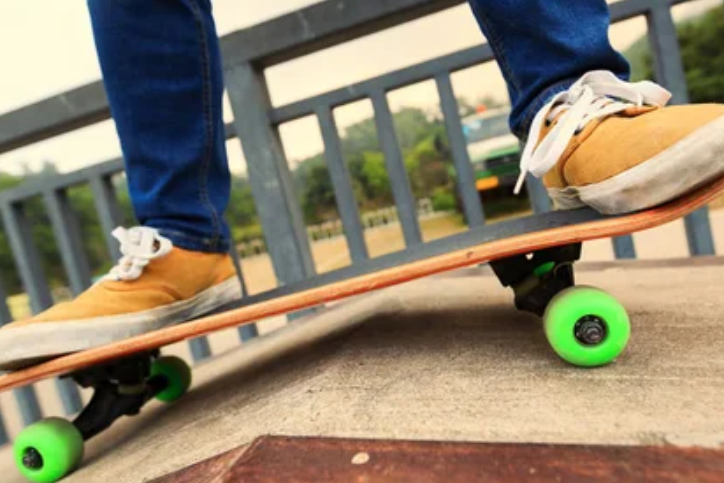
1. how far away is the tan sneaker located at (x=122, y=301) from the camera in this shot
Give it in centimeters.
Approximately 52.6 centimeters
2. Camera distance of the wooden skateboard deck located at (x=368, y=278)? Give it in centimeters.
Approximately 46.9 centimeters
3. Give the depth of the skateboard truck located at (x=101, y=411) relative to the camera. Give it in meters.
Approximately 0.562 meters
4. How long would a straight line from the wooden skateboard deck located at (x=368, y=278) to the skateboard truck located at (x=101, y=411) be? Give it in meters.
Approximately 0.287 meters
